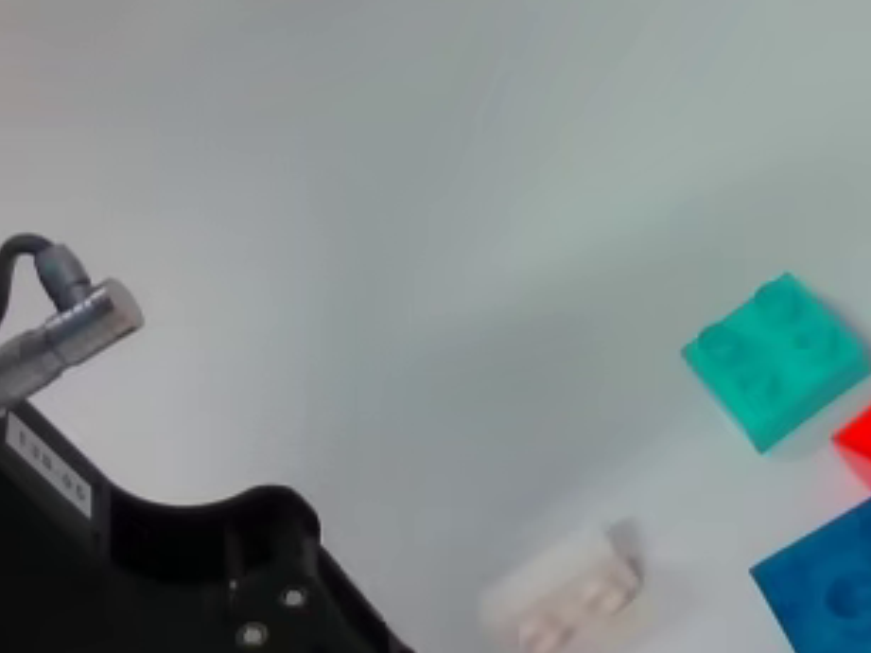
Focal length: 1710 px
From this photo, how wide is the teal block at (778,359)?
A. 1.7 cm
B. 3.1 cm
B.
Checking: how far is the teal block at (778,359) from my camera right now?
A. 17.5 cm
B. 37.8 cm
B.
